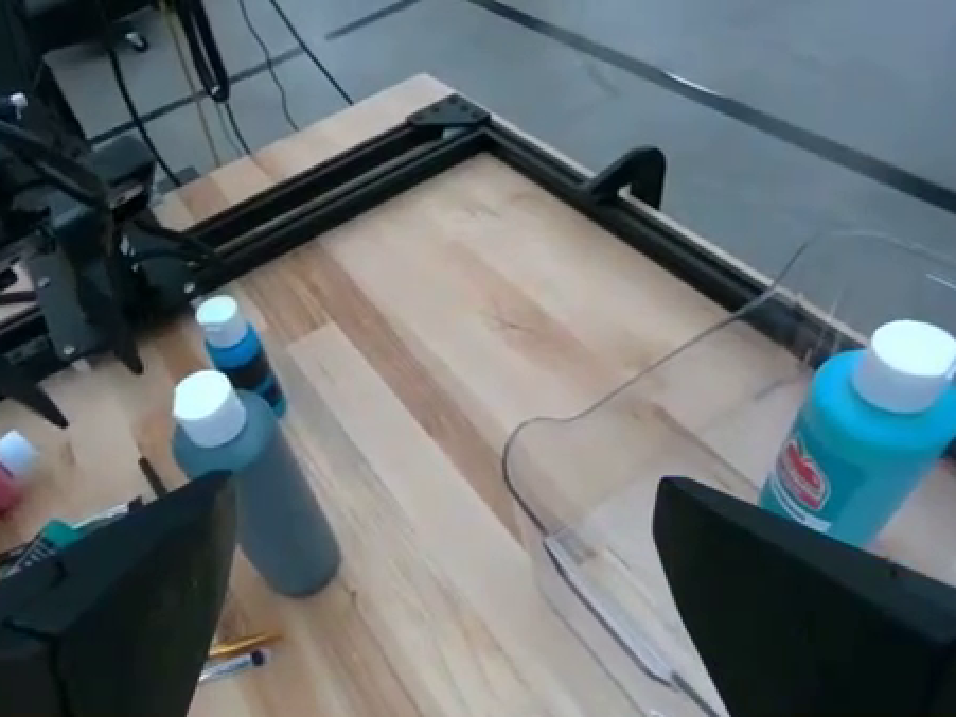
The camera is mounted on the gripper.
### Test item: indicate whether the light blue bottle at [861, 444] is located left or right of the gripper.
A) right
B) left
A

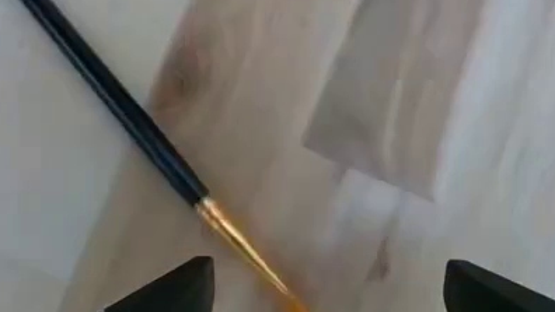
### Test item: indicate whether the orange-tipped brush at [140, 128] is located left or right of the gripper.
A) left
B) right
A

